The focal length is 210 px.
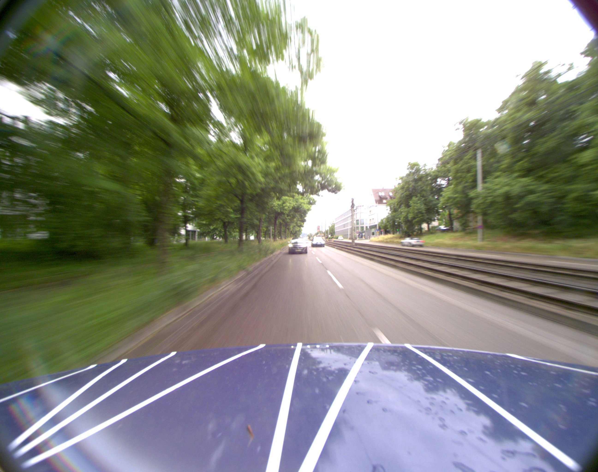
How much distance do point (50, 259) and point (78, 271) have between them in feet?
6.14

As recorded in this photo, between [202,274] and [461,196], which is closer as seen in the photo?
[202,274]

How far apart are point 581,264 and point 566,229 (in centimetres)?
726

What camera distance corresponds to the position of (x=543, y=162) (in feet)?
60.1

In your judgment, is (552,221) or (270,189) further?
(552,221)

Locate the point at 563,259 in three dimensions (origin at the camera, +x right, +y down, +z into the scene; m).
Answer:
(17.82, 1.45, 14.18)

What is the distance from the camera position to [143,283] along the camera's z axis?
5.14 m

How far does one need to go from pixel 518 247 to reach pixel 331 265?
1760cm

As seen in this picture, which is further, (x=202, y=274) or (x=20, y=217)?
(x=20, y=217)

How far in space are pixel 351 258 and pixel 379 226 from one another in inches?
1735

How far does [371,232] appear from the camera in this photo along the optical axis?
73.8m

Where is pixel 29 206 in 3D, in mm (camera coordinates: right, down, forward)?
(-13524, -1609, 10487)

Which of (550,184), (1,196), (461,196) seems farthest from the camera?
(461,196)

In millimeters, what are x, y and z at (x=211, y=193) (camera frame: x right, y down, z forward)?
(-6284, -3159, 14895)

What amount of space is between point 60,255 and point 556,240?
111 feet

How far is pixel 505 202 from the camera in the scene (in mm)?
18579

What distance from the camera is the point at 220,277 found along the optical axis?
598 cm

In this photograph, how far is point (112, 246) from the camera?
9397mm

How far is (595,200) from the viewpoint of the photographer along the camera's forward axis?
14.7 metres

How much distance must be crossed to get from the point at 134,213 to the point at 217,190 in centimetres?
443

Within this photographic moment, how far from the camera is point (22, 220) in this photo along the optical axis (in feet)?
29.9

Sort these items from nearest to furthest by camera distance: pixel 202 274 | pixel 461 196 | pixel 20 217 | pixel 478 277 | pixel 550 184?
1. pixel 202 274
2. pixel 478 277
3. pixel 20 217
4. pixel 550 184
5. pixel 461 196

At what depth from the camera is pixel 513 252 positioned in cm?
1789
